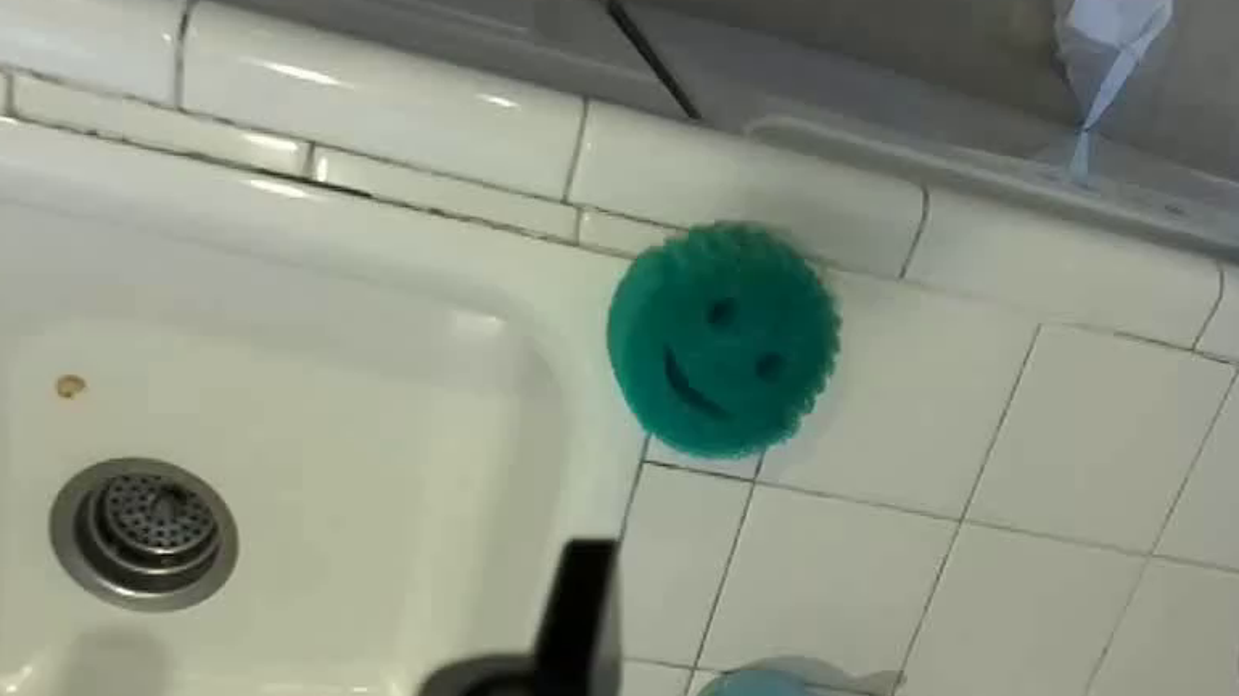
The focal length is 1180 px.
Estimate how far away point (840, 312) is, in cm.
55.1
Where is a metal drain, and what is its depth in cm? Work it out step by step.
Pixel: (139, 518)
Endpoints: (52, 534), (235, 534)
Size in the image = 235 − 52 = 183 px
Actual size ≈ 11.1 cm
Distance = focal length × actual size ÷ size in the image = 1180 × 11.1 ÷ 183 = 71.6 cm
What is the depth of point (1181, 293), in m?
0.58
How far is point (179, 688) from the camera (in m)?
0.81
